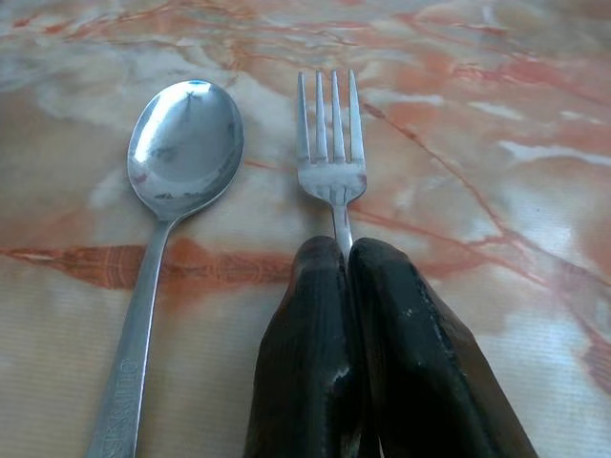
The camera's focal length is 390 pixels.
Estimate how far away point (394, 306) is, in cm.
6.8
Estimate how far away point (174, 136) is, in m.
0.127
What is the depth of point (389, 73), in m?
0.187
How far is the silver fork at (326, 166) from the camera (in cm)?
14.0
